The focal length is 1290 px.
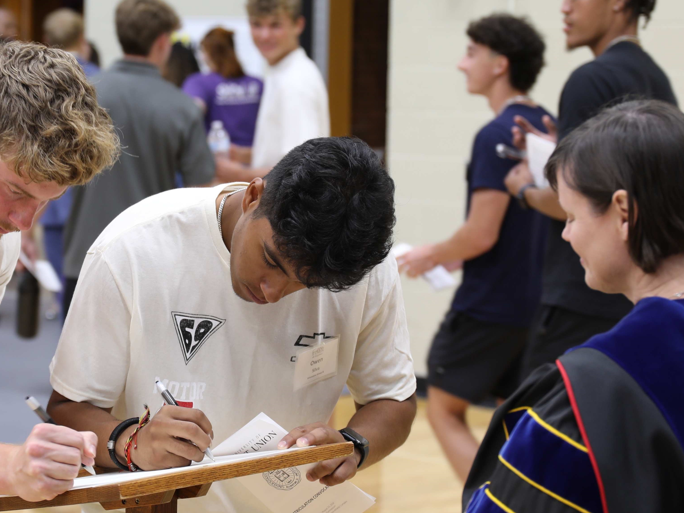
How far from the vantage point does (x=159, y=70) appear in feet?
15.5

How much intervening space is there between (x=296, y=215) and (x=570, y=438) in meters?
0.49

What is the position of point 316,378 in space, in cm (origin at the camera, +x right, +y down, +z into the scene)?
(-4, 19, 196)

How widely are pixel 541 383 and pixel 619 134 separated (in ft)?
1.02

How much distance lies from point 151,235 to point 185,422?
0.33m

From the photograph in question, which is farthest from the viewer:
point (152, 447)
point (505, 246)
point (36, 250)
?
point (36, 250)

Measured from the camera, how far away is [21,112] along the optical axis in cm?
156

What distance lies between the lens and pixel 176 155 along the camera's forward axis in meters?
4.59

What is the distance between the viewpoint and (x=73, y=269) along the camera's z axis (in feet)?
15.2

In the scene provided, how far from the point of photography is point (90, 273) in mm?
1854

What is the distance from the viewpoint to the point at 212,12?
7.22 m

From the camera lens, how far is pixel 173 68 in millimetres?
6694

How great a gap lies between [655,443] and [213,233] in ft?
2.47

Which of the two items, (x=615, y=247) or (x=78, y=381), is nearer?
(x=615, y=247)

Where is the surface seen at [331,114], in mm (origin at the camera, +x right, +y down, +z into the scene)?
(-59, -799, 7276)

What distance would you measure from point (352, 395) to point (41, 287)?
18.1 feet

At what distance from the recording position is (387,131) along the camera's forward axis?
6893 millimetres

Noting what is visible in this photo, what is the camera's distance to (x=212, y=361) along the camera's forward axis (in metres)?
1.89

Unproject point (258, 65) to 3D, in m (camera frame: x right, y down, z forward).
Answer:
(-0.46, -1.05, 7.07)

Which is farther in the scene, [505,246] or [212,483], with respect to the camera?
[505,246]

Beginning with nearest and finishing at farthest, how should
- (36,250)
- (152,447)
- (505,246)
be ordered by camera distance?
(152,447)
(505,246)
(36,250)

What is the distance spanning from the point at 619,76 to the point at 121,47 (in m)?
2.13
